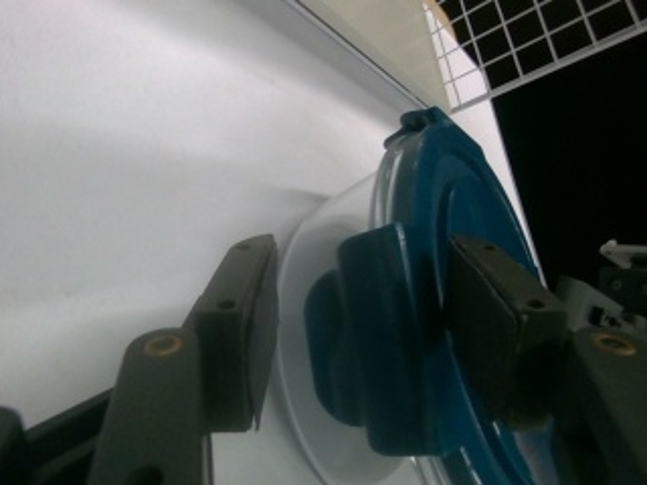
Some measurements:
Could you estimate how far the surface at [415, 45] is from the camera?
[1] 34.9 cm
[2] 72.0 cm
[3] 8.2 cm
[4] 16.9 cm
1
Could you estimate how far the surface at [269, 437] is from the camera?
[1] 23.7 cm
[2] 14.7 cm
2
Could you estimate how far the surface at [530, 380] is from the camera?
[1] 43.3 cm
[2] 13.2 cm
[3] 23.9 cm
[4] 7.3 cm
4
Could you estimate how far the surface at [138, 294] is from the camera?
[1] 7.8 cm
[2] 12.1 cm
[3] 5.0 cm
2
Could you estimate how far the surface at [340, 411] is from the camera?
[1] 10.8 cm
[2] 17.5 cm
1
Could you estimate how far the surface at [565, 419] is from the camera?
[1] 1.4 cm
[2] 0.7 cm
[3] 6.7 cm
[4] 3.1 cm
3
